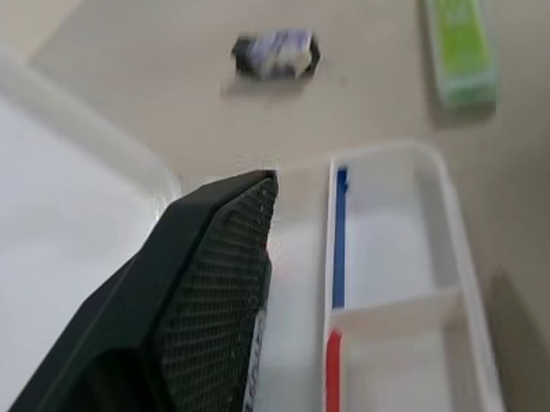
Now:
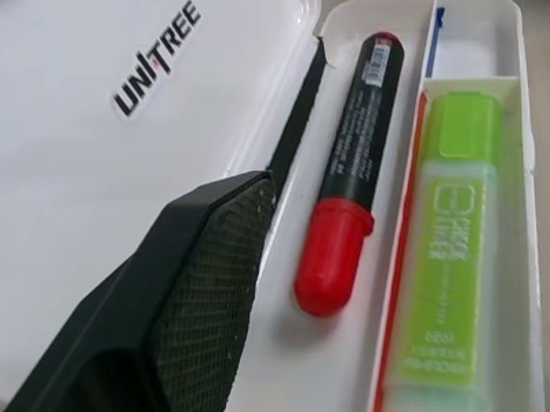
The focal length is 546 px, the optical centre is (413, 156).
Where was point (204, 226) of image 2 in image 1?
on the gripper
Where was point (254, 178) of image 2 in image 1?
on the gripper
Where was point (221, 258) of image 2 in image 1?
on the gripper
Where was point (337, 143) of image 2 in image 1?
out of view
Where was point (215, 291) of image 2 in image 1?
on the gripper
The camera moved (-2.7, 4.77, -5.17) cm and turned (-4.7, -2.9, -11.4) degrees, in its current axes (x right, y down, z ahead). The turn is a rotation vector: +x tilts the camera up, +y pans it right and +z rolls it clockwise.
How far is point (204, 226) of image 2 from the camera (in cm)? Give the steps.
Same point in image 1: it moves with the camera, so can't triangulate
Estimated depth ≈ 7.1 cm
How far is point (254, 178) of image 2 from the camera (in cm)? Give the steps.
Same point in image 1: it moves with the camera, so can't triangulate
Estimated depth ≈ 9.7 cm
